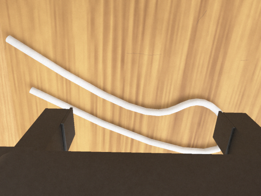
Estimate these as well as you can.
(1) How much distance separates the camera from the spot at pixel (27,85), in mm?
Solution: ~173 mm
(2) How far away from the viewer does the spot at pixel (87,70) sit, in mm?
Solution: ~167 mm
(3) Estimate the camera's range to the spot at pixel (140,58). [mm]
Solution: ~163 mm
